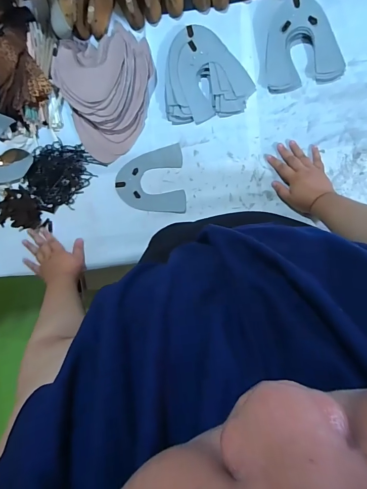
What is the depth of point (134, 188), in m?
0.74
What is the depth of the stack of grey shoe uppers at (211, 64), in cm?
70.8
